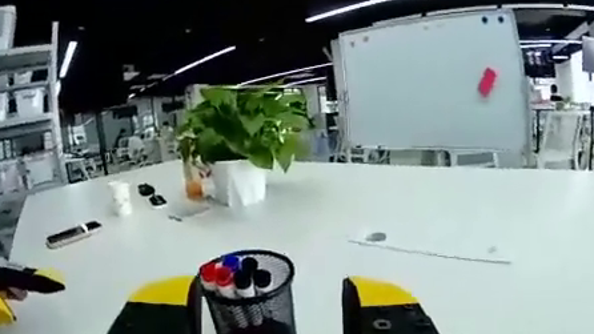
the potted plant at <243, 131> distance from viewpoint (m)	0.675
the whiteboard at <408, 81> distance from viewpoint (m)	1.115
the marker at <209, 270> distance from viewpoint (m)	0.202
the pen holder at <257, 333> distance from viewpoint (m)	0.207
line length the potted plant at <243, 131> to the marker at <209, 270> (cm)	49.5
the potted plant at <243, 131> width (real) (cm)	29.3
